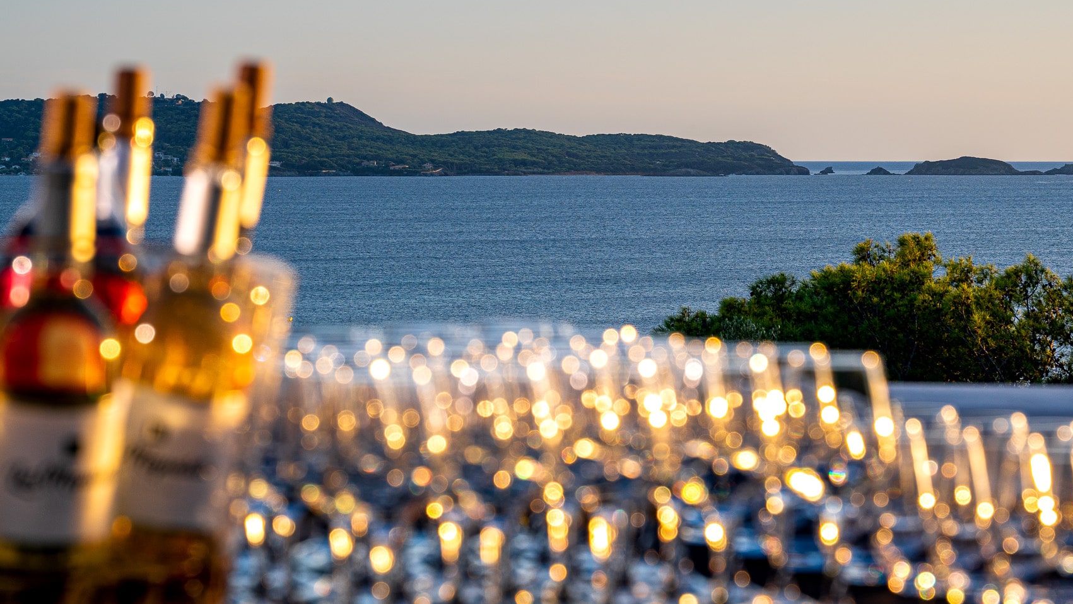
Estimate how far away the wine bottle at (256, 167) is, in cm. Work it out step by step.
Endpoints: (247, 60), (247, 251)
Actual size ≈ 12.6 cm
Apparent size = 251 - 60 = 191 px
Focal length ≈ 4170 px
Distance from the camera = focal length * actual size / apparent size = 4170 * 12.6 / 191 = 275.1 cm
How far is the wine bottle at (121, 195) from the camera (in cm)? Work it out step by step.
Endpoints: (126, 66), (123, 325)
Actual size ≈ 17.0 cm
Apparent size = sqrt((126 - 123)^2 + (325 - 66)^2) = 259 px
Distance from the camera = focal length * actual size / apparent size = 4170 * 17.0 / 259 = 273.7 cm
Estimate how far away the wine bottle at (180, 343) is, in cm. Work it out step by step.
Endpoints: (241, 83), (154, 600)
Actual size ≈ 33.5 cm
Apparent size = sqrt((241 - 154)^2 + (600 - 83)^2) = 524 px
Distance from the camera = focal length * actual size / apparent size = 4170 * 33.5 / 524 = 266.6 cm
